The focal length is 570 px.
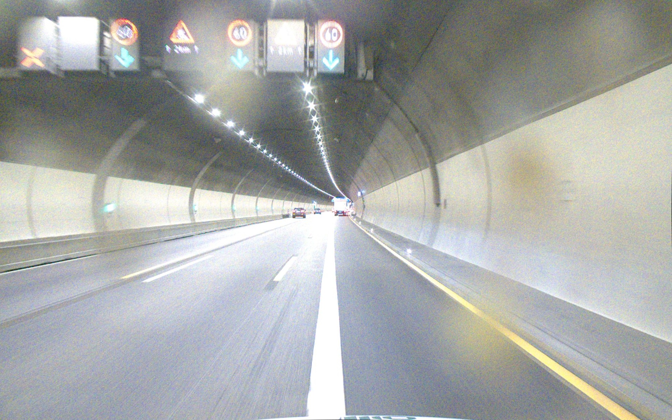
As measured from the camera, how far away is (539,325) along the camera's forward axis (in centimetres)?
722

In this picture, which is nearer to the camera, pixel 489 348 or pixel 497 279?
pixel 489 348

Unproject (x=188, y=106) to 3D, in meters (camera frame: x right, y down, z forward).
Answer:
(-9.04, -5.63, 33.47)

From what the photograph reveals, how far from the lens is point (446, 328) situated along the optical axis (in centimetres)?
737

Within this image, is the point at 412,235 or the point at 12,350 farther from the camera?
the point at 412,235

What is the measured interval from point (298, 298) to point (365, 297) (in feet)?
3.81

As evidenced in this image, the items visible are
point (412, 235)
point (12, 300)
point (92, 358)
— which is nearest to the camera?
point (92, 358)

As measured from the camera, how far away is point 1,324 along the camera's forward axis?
7432mm

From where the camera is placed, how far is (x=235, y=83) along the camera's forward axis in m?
17.6

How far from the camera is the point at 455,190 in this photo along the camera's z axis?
60.7ft

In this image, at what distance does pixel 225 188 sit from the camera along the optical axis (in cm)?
6428

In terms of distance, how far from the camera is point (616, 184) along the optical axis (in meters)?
8.06

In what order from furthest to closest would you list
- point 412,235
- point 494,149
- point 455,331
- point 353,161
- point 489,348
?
point 353,161
point 412,235
point 494,149
point 455,331
point 489,348

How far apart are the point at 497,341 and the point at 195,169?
44.3 m

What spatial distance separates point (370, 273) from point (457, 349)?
7252 mm

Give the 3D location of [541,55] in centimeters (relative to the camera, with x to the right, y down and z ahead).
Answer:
(333, -240, 939)

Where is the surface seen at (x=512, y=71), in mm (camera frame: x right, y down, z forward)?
(3260, -2459, 10758)

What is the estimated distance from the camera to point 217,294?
10077 millimetres

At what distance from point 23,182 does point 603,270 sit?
22839 mm

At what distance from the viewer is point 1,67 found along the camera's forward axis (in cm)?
1806

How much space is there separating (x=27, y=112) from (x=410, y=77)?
1437 centimetres

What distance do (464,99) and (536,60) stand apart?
464 cm

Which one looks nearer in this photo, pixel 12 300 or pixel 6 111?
pixel 12 300
